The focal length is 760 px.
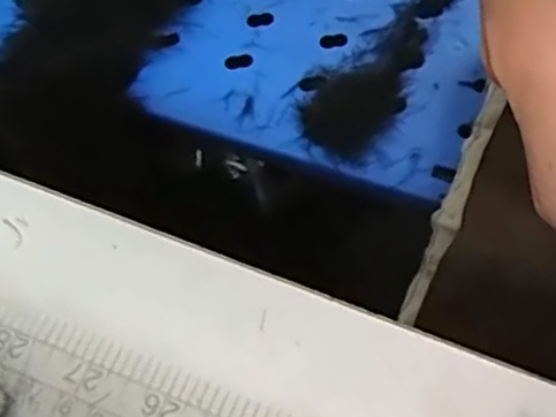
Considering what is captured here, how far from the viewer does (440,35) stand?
0.608m

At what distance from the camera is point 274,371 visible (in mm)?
225

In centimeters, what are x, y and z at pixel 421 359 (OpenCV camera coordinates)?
(4.2, 4.4, 22.0)

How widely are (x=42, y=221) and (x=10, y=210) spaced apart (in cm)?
1.2

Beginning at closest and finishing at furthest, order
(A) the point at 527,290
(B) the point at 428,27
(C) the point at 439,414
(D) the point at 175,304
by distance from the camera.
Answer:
(C) the point at 439,414 < (D) the point at 175,304 < (A) the point at 527,290 < (B) the point at 428,27

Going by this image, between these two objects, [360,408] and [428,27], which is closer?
[360,408]

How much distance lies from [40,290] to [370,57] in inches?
16.39

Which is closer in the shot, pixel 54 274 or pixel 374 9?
pixel 54 274

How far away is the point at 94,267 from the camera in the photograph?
0.805ft

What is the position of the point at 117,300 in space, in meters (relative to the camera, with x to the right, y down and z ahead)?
(-0.048, 0.027, 0.239)

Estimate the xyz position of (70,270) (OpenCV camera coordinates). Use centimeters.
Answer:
(-6.3, 1.9, 24.6)

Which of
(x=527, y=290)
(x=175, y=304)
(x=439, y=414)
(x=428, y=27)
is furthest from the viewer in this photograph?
(x=428, y=27)

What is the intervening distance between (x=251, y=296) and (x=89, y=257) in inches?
2.10

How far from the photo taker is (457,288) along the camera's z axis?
0.374m

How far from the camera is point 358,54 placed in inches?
23.96

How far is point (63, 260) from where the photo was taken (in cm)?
24.8

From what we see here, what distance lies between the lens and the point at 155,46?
63.9 cm

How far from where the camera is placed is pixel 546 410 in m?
0.209

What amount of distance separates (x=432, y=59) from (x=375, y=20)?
0.194 ft

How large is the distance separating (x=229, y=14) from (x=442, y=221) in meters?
0.306

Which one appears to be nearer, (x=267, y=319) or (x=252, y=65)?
(x=267, y=319)

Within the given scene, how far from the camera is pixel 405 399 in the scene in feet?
0.712

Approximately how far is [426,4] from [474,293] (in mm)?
330
